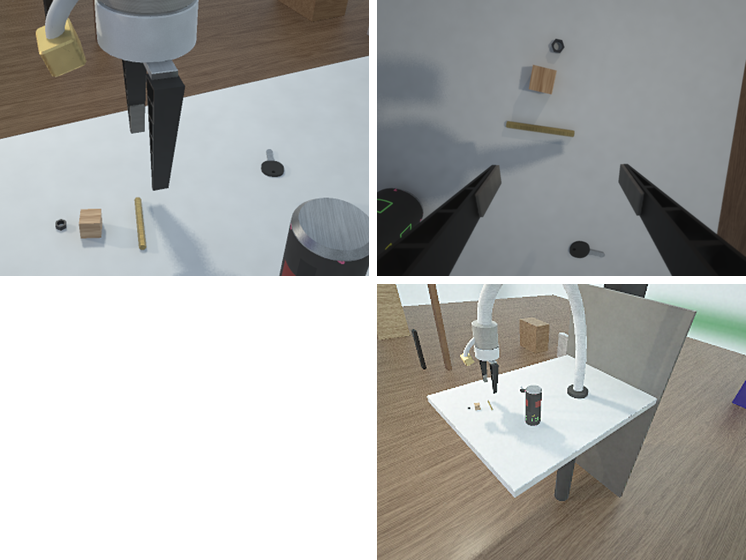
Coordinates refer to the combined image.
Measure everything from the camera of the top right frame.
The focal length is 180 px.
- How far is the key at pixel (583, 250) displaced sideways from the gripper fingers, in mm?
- 29 millimetres right
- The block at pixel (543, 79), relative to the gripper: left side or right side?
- left
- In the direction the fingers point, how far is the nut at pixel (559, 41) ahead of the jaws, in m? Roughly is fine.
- roughly 0.06 metres
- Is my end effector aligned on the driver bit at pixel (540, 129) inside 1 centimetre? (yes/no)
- no
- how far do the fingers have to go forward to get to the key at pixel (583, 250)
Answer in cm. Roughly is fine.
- roughly 6 centimetres
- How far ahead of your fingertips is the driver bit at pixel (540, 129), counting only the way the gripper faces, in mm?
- roughly 59 millimetres
